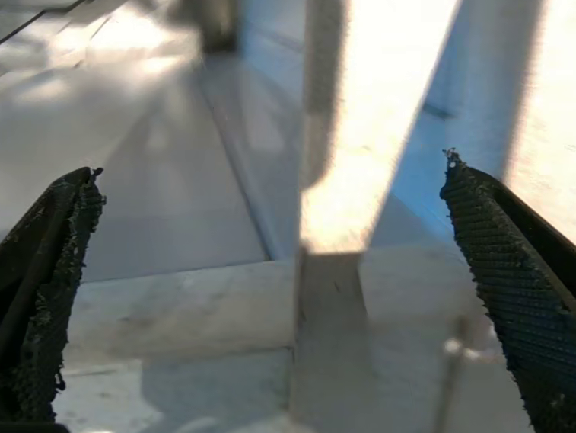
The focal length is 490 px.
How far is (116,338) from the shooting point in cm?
13.3

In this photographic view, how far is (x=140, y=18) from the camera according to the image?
0.734m

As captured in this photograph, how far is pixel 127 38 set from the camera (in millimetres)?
737

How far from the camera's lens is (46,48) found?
70.5cm

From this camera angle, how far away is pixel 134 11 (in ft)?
2.390

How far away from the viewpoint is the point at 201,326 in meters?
0.141

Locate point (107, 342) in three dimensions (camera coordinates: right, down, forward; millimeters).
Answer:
(-50, 35, 132)

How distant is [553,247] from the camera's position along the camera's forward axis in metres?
0.090

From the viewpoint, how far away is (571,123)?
12.1 cm

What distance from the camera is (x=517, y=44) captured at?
11.2cm
